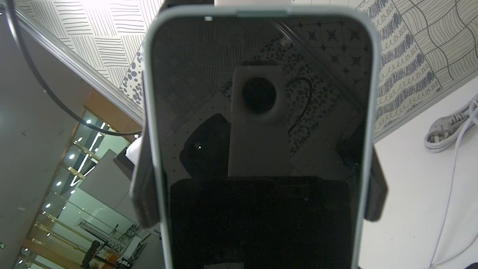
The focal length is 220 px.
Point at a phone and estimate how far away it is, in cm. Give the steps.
Pixel: (262, 82)
Edges: (156, 179), (367, 179)
Size in pixels = 367 - 156 = 211 px
Actual size ≈ 7.3 cm
Distance = focal length × actual size / size in pixels = 220 × 7.3 / 211 = 7.6 cm
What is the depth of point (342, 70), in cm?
6.9
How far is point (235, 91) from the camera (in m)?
0.070
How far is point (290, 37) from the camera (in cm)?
6.6
